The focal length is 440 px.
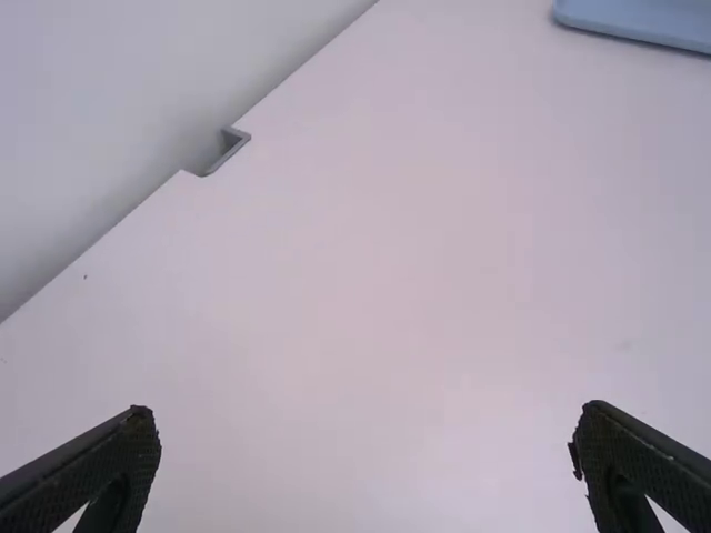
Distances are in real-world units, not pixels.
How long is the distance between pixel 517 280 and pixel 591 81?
26.6 centimetres

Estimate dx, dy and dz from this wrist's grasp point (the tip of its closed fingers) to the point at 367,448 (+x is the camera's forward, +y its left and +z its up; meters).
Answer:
(0.153, -0.001, -0.067)

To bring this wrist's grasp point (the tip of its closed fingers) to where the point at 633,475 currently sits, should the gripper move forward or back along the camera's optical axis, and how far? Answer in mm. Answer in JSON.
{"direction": "back", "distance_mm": 20}

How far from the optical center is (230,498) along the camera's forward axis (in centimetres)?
23.7

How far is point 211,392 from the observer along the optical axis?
0.272 meters

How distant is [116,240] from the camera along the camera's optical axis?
1.151ft

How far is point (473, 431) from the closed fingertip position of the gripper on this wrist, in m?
0.177

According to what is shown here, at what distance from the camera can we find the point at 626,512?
0.080 m

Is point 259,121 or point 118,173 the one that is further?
point 259,121

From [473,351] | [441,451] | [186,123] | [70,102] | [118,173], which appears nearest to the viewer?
[441,451]

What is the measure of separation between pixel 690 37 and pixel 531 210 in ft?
1.019

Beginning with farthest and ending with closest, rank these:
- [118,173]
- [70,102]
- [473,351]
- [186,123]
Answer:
[186,123] → [118,173] → [70,102] → [473,351]

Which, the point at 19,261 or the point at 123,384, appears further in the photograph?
the point at 19,261

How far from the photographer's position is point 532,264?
31.3 cm

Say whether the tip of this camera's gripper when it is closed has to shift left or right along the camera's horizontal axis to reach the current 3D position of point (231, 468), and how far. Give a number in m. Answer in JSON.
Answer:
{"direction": "left", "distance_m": 0.077}

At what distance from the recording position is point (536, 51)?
471 millimetres

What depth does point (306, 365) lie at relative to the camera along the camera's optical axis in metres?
0.278

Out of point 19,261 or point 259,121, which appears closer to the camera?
point 19,261

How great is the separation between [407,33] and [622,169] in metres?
0.295

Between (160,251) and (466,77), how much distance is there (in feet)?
1.125

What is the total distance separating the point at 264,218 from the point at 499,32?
361 mm

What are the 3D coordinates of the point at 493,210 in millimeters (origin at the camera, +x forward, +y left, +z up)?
(344, -102, 48)

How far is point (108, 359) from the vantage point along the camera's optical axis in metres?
0.290

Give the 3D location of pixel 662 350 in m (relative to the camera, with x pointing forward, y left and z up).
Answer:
(0.270, -0.187, -0.050)

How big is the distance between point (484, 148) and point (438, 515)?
0.295 meters

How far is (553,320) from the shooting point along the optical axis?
0.287m

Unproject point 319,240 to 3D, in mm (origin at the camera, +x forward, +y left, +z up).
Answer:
(337, 35, 23)
